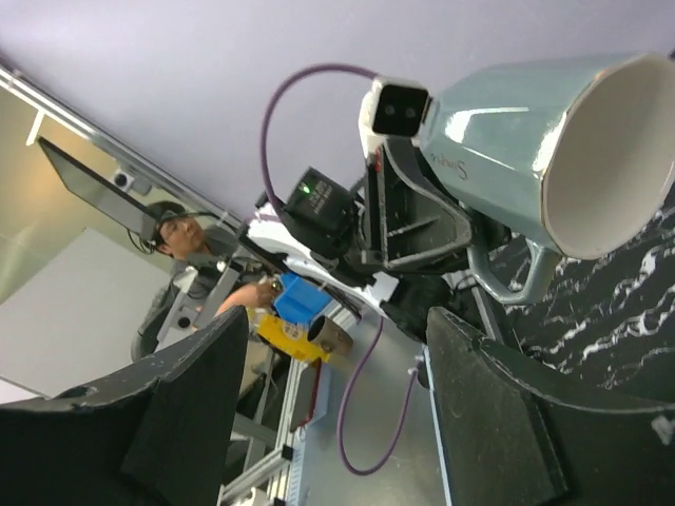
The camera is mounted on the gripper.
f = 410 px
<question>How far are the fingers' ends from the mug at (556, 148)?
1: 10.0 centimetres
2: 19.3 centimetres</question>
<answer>1: 10.0 centimetres</answer>
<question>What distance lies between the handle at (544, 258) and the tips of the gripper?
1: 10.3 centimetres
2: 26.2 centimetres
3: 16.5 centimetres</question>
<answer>1: 10.3 centimetres</answer>
